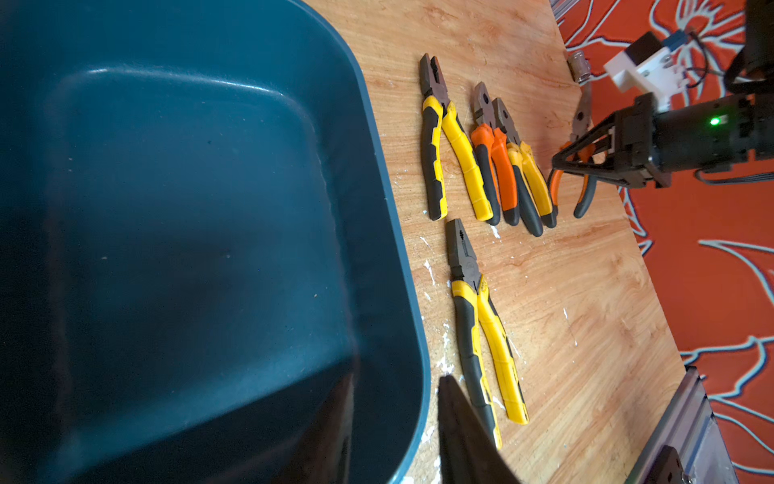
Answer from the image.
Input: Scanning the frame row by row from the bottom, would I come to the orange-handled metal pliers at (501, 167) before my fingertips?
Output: No
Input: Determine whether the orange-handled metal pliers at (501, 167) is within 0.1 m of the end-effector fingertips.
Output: No
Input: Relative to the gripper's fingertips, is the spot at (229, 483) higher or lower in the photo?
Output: Lower
